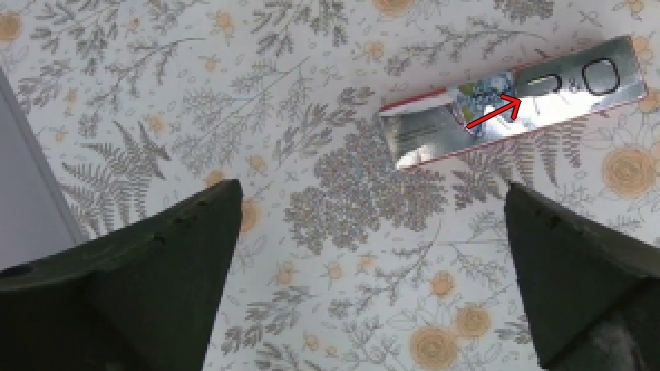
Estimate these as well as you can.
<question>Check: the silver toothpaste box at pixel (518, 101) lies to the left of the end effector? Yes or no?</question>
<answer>no</answer>
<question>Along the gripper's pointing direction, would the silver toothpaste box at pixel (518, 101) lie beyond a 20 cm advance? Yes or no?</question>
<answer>no</answer>
